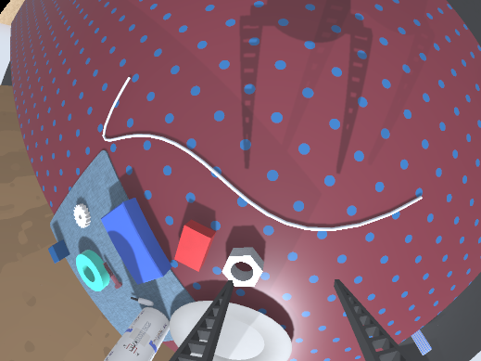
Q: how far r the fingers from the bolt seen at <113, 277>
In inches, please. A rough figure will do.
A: 11
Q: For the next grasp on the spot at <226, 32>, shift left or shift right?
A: left
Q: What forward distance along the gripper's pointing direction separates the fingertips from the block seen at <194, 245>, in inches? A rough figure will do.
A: 2
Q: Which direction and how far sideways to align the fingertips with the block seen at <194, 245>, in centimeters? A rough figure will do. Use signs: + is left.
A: 9
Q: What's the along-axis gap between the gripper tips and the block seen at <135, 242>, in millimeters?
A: 43
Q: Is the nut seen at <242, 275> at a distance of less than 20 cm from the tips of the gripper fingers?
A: yes
